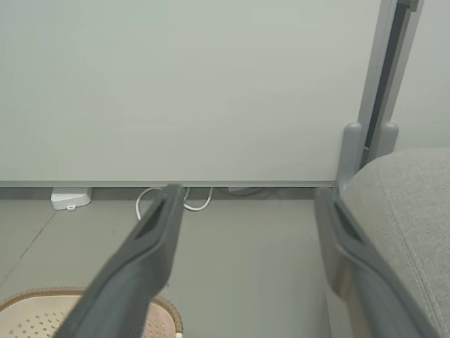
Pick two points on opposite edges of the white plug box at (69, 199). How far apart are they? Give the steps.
Actual size ≈ 9.5 cm
Endpoints: (51, 199), (90, 199)
Size in pixels = 90 - 51 = 39 px
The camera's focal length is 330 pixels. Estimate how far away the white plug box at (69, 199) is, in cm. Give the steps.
Depth = focal length × actual size / size in pixels = 330 × 9.5 / 39 = 80.4 cm
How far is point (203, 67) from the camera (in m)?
0.653
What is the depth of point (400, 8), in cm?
58.7
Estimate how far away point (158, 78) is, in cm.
66.7
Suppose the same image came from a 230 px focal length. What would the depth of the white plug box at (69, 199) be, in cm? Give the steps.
Depth = focal length × actual size / size in pixels = 230 × 9.5 / 39 = 56.0 cm
